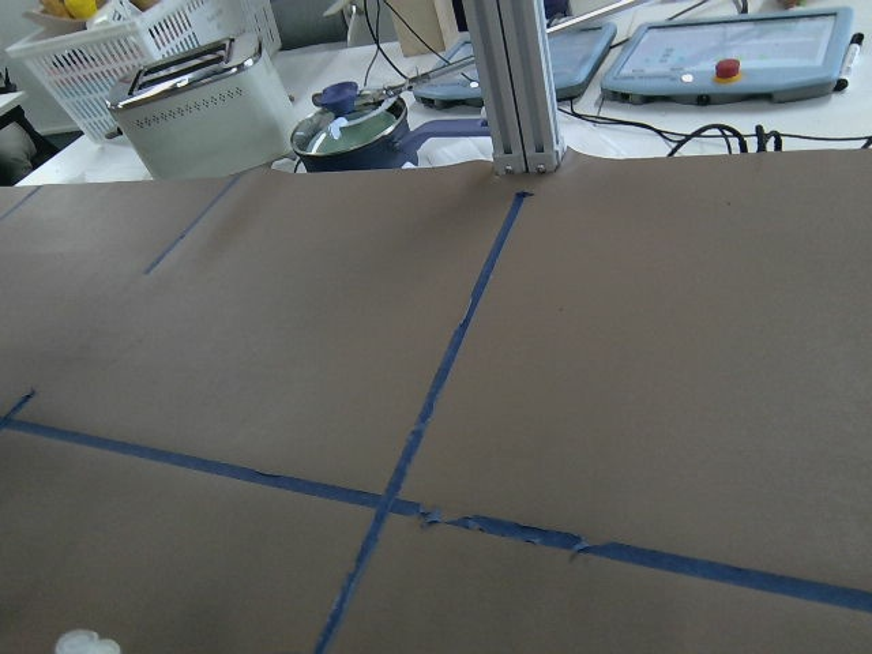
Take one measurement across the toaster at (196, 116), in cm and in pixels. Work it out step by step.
Actual span ≈ 24.3 cm
Opposite edges: (130, 139), (282, 88)
Apparent span = √((282 - 130)² + (139 - 88)²) = 160 px
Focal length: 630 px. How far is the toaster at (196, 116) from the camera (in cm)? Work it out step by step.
Depth = focal length · actual span / apparent span = 630 · 24.3 / 160 = 95.7 cm
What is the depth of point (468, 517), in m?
0.38
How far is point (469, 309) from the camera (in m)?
0.52
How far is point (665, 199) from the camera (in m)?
0.56
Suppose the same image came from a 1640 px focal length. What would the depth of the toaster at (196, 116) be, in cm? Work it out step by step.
Depth = focal length · actual span / apparent span = 1640 · 24.3 / 160 = 249.1 cm
